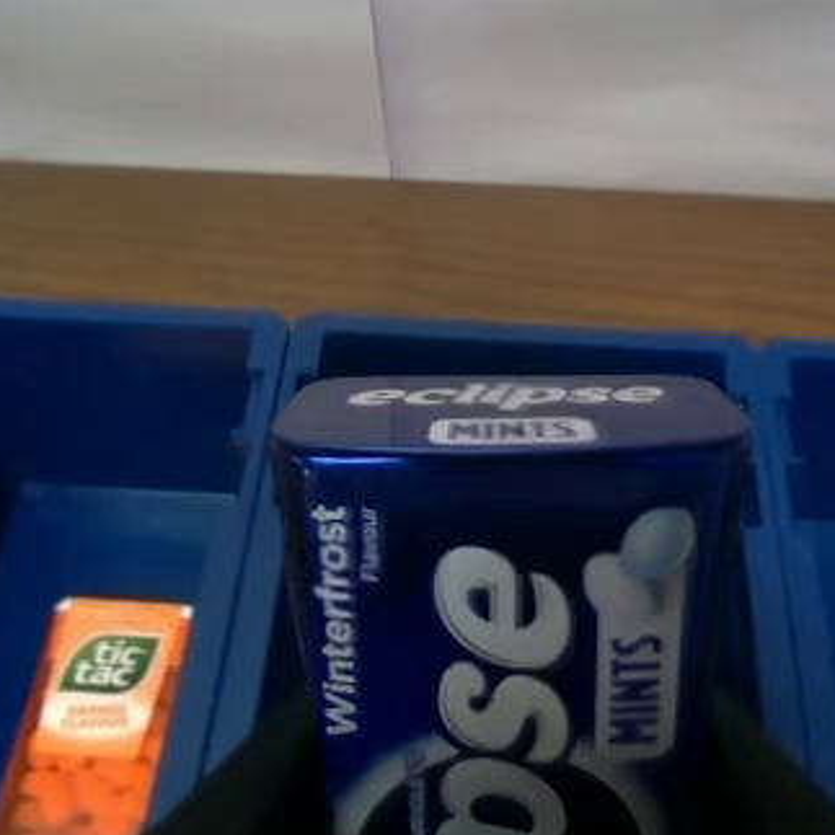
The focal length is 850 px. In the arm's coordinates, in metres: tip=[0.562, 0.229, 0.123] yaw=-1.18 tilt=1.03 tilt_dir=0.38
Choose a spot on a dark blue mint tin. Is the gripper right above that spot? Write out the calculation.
Dark blue mint tin: pixel (507, 652)
Going straight down, the gripper lands at: (530, 686)
Gap right in the image ≈ -0.003 m
Gap up in the image ≈ -0.005 m, ignoring height (the point only appears above the landing spot because of the viewpoint)
Image right, in the arm's axes = (cos(yaw), sin(yaw)) = (cos(-1.18), sin(-1.18)) = (0.381, -0.925)
Image up, in the arm's axes = (-sin(yaw), cos(yaw)) = (0.925, 0.381)
Move = gap right × image right + gap up × image up = -0.003 × (0.381, -0.925) + (-0.005) × (0.925, 0.381) = (-0.006, 0.001) m
Target = tip + move = (0.562, 0.229) + (-0.006, 0.001) = (0.556, 0.230) m
Length of the move = √((-0.006)² + 0.001²) = 0.006 m
Lined up (within 0.02 m)? 0.006 < 0.02, so yes
